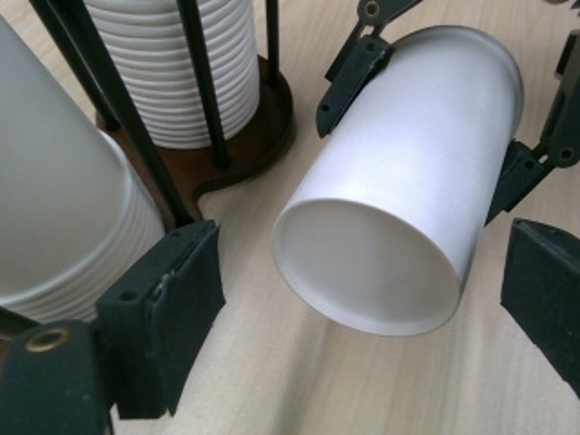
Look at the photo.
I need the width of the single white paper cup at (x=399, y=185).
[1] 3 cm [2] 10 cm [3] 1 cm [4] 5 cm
4
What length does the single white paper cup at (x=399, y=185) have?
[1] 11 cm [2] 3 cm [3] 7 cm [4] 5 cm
1
